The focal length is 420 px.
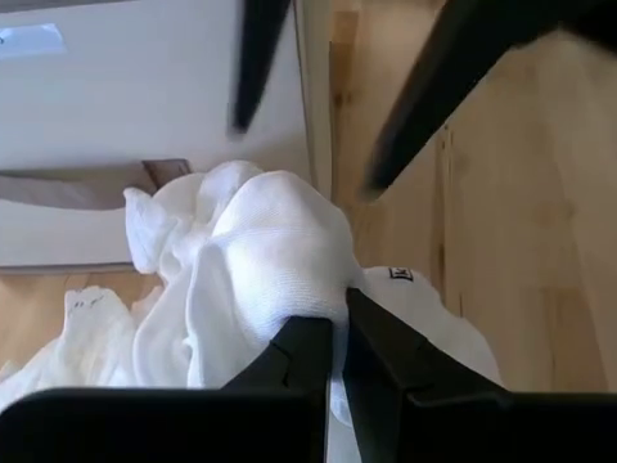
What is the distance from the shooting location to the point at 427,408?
52mm

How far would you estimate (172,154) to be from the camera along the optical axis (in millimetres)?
210

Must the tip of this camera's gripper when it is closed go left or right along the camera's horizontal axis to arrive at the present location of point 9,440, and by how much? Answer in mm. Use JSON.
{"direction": "left", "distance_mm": 31}

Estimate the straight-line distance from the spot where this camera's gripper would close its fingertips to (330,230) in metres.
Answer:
0.02

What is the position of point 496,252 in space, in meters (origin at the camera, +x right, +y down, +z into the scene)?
(0.136, 0.015, 0.305)

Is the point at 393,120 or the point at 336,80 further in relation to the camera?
the point at 336,80

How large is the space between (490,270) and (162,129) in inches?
9.27

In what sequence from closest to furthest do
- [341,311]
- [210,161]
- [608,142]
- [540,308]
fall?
[341,311]
[210,161]
[540,308]
[608,142]

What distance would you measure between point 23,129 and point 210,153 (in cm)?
9.1

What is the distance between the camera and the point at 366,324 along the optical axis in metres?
0.08

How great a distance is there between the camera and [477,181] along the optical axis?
0.34 metres

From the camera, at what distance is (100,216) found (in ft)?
0.85

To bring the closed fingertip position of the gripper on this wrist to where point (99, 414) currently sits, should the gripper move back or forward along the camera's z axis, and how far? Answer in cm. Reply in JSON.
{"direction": "back", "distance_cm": 7.7}

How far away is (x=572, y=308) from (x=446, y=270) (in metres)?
0.08

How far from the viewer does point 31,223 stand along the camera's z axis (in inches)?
10.66

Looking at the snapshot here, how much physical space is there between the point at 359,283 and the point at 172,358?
7.1cm

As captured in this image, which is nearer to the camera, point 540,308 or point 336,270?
point 336,270

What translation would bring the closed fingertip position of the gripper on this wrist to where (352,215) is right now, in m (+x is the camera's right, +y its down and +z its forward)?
(0.029, -0.033, 0.224)

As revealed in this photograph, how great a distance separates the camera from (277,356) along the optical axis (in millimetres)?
67

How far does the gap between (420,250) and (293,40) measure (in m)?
0.20

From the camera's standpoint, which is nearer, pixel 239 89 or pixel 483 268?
pixel 239 89

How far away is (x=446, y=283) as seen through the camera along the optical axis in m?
0.29

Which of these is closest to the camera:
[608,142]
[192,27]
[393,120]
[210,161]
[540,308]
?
[393,120]

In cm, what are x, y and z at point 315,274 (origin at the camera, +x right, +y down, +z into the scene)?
(0.2, 1.0, 10.0)

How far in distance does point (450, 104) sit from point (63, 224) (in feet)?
0.85

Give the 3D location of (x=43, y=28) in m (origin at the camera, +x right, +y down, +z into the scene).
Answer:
(-0.103, -0.079, 0.157)

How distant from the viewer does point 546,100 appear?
15.27 inches
